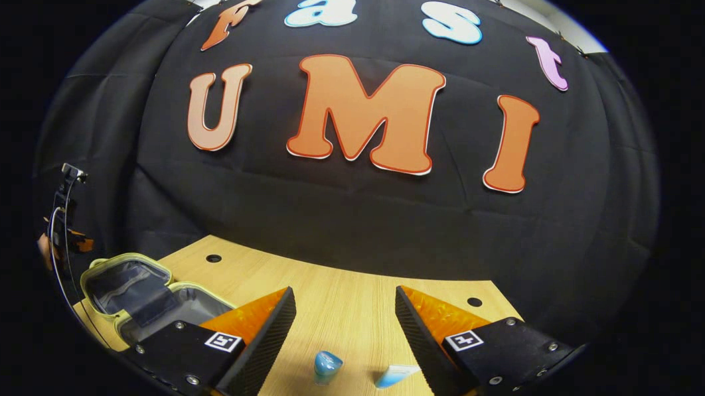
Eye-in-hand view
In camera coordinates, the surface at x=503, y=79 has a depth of 37.8cm.
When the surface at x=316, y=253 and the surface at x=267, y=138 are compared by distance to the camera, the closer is the surface at x=267, y=138.
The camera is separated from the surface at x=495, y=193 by 48.1cm.
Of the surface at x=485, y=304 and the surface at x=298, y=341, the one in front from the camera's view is the surface at x=298, y=341.
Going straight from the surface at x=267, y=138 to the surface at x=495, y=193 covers 63.5cm.
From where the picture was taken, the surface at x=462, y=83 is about 40.9cm away.
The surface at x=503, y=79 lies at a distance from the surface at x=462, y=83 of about 14.4cm.
